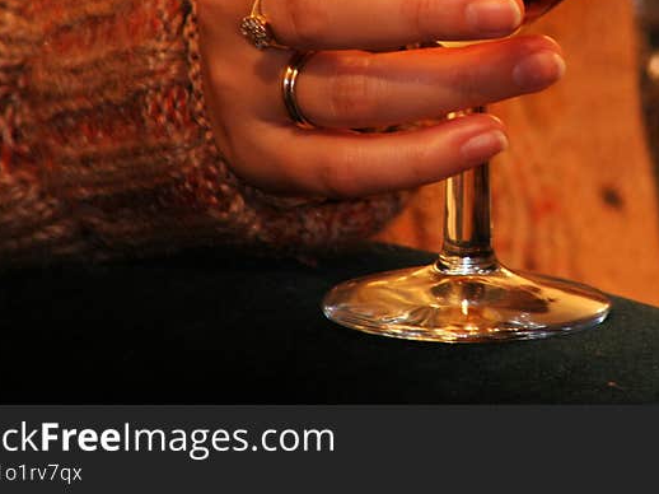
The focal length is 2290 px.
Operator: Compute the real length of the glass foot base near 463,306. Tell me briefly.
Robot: Roughly 6.5 cm.
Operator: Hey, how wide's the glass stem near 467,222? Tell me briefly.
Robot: Something like 1.1 cm.
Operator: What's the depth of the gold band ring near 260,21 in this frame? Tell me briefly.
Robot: Depth: 51.7 cm.
